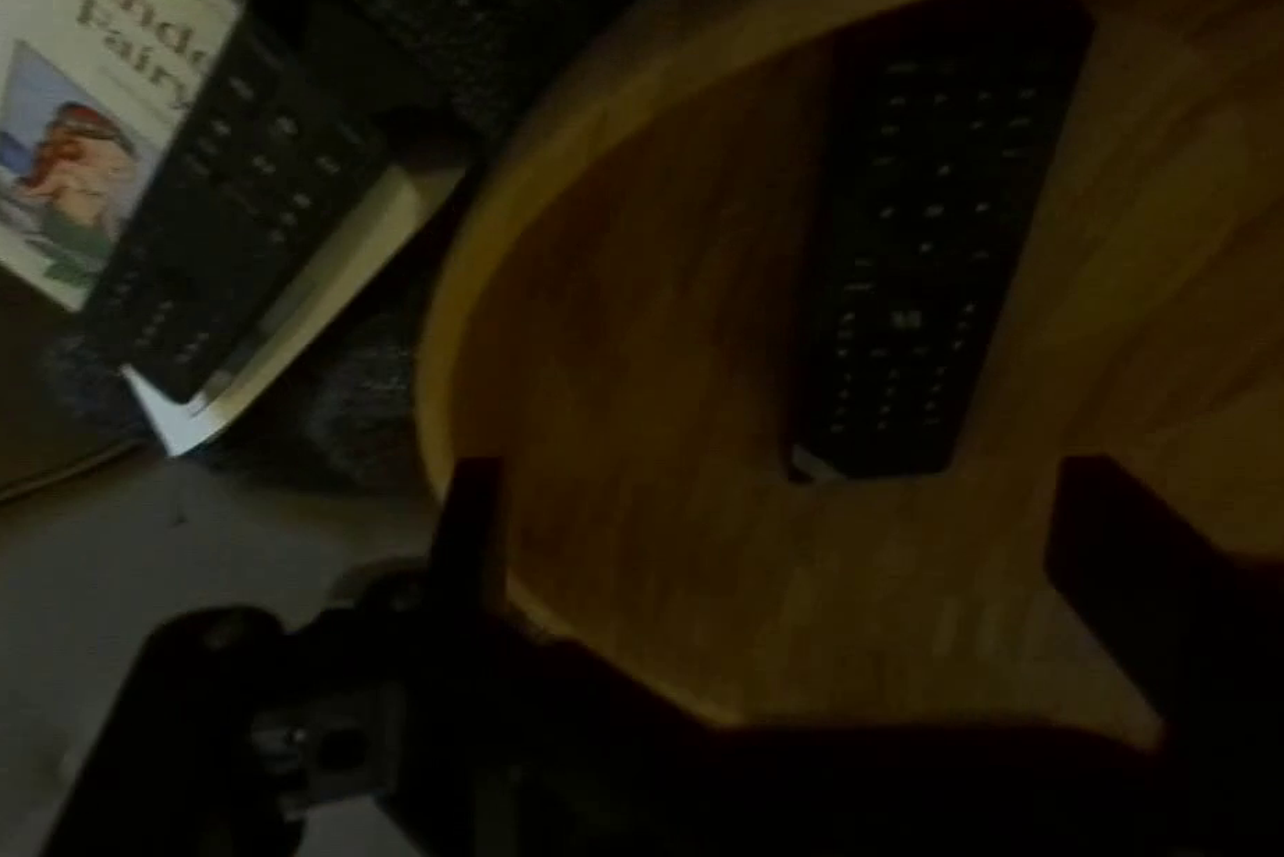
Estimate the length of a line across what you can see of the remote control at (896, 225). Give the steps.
Real span: about 5.4 cm
Endpoints: (817, 205), (1019, 256)
Span in the image = sqrt((1019 - 817)^2 + (256 - 205)^2) = 208 px
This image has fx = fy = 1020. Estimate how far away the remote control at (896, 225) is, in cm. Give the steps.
Depth = focal length * real span / span in the image = 1020 * 5.4 / 208 = 26.5 cm
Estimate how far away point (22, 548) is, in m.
0.555
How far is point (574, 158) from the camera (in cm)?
16.1
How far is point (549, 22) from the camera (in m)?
0.223
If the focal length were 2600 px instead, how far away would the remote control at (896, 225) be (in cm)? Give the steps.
Depth = focal length * real span / span in the image = 2600 * 5.4 / 208 = 67.5 cm
